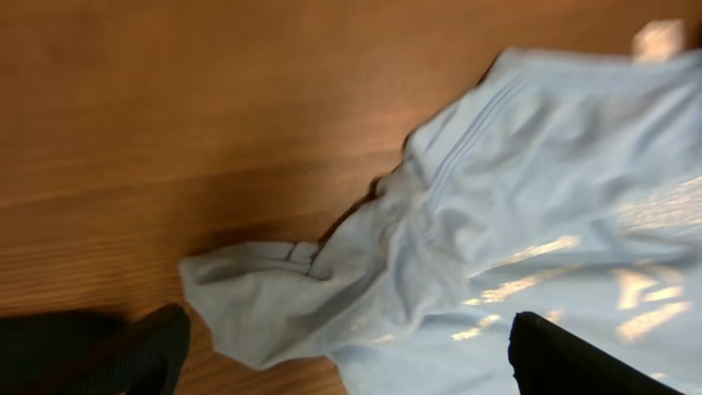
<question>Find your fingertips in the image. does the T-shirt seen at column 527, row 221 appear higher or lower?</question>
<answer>higher</answer>
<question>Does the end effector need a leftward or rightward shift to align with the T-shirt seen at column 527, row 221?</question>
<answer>right</answer>
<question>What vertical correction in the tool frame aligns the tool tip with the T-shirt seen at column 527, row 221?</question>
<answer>down by 6 cm</answer>
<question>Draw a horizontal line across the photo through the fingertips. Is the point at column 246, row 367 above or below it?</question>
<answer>below</answer>
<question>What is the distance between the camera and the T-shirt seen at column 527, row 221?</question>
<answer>approximately 26 cm</answer>
